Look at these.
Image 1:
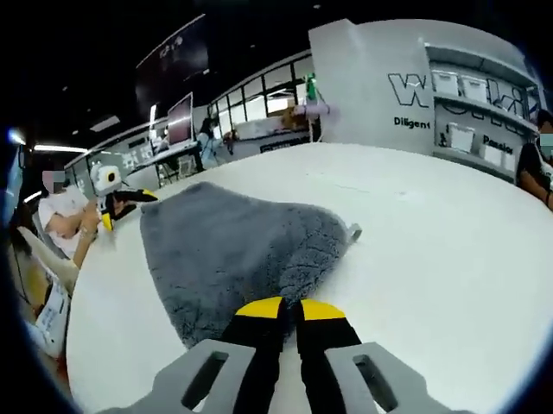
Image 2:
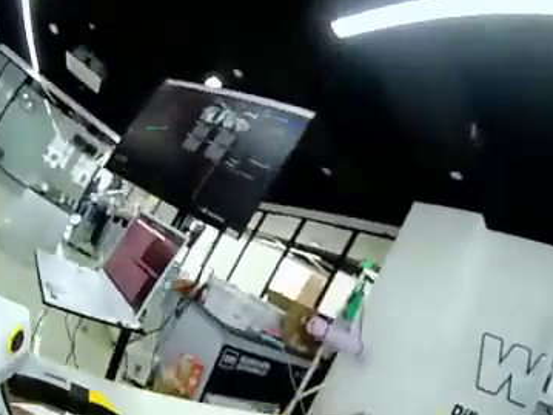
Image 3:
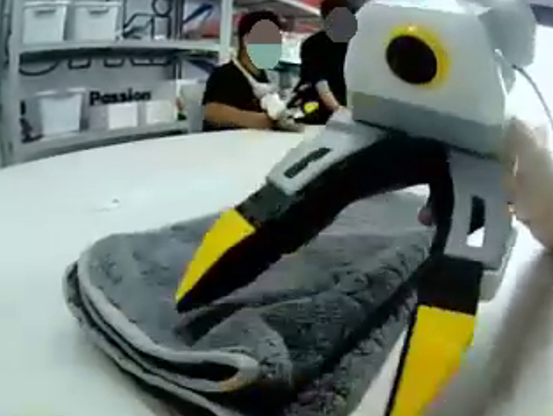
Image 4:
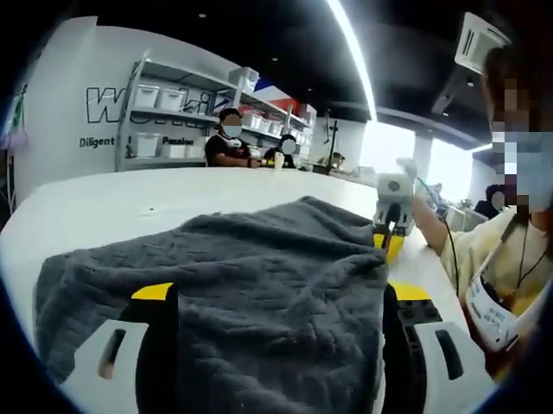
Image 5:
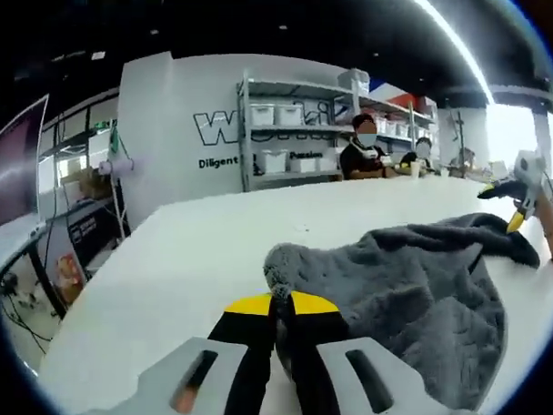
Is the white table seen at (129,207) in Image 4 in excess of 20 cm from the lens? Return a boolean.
True
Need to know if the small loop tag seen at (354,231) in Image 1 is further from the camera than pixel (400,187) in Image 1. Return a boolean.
False
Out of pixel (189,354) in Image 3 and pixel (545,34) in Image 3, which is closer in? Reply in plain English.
That's pixel (189,354) in Image 3.
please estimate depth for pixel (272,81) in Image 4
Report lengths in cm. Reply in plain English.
About 359.8 cm from the camera.
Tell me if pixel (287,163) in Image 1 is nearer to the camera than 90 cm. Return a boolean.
True
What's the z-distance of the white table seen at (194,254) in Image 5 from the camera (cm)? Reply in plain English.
That's 34.7 cm.
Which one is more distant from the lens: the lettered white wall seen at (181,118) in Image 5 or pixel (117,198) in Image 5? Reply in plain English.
That's the lettered white wall seen at (181,118) in Image 5.
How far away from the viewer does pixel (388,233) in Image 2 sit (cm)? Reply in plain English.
Pixel (388,233) in Image 2 sits about 397.3 cm away.
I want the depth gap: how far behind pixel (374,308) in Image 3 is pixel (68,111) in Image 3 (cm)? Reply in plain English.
Estimated 174.6 cm.
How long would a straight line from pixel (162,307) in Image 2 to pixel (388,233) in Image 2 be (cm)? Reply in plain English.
~282.4 cm
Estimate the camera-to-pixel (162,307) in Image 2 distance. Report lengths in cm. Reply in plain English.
About 295.0 cm.
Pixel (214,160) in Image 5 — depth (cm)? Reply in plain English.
Maybe 242.5 cm.
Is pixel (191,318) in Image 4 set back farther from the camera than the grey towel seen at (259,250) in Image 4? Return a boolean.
False
